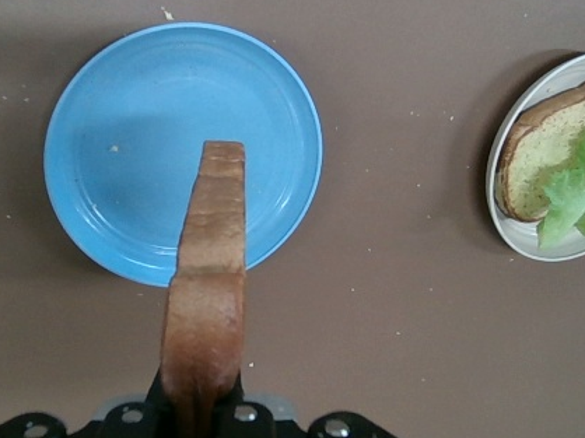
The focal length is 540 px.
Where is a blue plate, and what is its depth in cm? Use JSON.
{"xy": [172, 87], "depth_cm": 38.2}
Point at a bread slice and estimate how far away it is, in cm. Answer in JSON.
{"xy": [543, 133], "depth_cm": 45.5}
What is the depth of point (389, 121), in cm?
44.3
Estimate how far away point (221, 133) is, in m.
0.403
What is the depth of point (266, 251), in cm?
42.3
